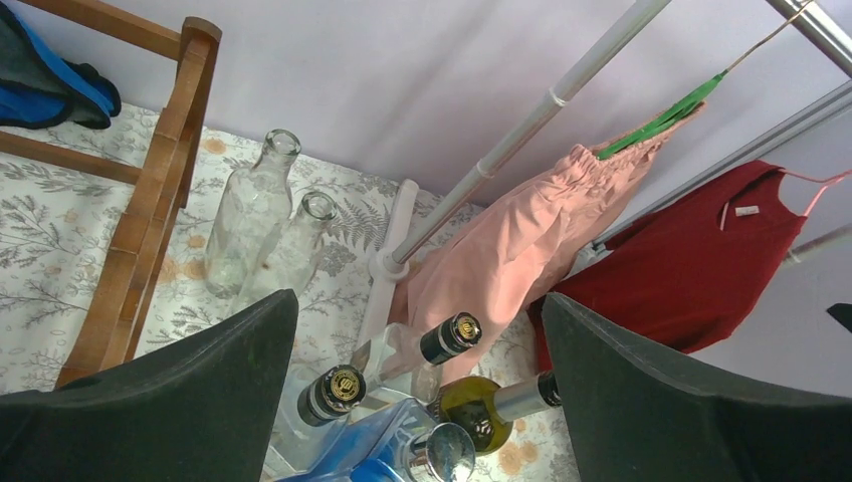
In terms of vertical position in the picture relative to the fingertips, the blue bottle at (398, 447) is further down.
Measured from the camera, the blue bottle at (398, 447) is 0.269 metres away.
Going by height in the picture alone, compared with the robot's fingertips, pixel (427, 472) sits lower.
